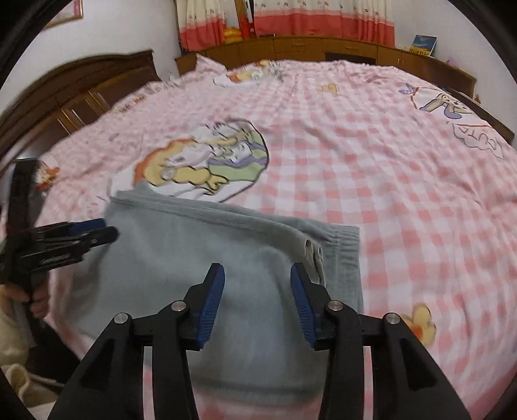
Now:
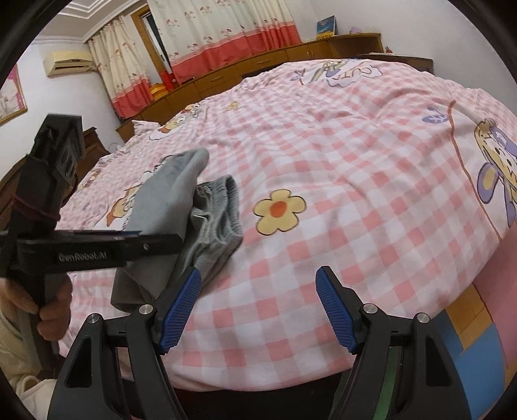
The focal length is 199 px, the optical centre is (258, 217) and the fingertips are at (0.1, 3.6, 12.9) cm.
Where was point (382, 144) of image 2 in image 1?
[498, 270]
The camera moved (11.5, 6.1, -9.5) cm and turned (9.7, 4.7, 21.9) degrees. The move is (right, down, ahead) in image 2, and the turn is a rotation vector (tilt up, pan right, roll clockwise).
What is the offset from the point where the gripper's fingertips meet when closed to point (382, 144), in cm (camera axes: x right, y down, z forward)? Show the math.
Match in image 1: (498, 270)
Lens distortion: too large to triangulate
Depth ≈ 19.7 cm
Right of the camera ≈ 15.1 cm
Down from the camera ≈ -8.9 cm
From the fingertips = (right, down, depth) − fingertips = (15.1, -8.9, 19.7) − (0.1, 3.6, 12.9) = (15.0, -12.5, 6.8) cm
Between the fingers? no
